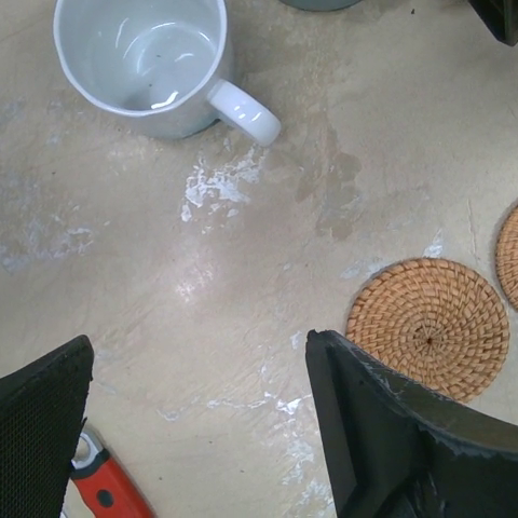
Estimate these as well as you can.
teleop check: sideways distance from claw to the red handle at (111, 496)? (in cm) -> 7.9 cm left
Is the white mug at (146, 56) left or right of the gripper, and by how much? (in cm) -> 4.9 cm left
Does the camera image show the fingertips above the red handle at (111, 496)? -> yes
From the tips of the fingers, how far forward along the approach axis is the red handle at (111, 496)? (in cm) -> about 1.9 cm
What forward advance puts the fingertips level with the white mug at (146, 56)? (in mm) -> about 230 mm
